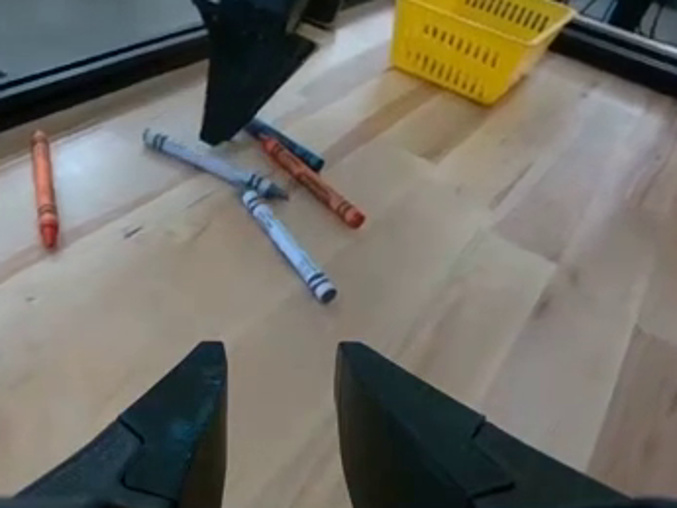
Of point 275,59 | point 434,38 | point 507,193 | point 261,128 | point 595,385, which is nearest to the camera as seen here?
point 595,385

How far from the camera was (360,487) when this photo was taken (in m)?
0.091

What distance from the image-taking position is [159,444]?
65 millimetres

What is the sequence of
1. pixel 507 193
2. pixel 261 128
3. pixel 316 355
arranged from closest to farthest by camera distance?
pixel 316 355, pixel 261 128, pixel 507 193

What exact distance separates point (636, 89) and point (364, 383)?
645 millimetres

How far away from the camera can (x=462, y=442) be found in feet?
0.236

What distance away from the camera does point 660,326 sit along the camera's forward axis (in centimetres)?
34.6

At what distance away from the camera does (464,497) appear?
2.49 inches

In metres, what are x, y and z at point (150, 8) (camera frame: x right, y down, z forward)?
(-0.875, -1.143, 2.862)

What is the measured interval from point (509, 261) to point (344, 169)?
107 mm

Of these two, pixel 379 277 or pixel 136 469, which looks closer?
pixel 136 469

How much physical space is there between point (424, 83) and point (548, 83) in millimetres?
135

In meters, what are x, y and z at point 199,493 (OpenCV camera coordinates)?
(-0.015, 0.026, 0.066)

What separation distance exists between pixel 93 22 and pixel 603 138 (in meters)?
2.575

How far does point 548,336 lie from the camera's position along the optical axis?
315 millimetres

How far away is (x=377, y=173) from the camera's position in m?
0.393

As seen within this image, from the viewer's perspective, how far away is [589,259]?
378mm

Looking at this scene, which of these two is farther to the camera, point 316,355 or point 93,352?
point 316,355

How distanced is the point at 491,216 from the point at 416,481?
0.327m

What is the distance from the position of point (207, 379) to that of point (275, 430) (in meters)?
0.150

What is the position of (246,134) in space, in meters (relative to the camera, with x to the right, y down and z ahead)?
(-0.057, -0.073, 0.388)

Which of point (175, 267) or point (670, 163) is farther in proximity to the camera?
point (670, 163)

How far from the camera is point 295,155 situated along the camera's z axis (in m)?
0.371
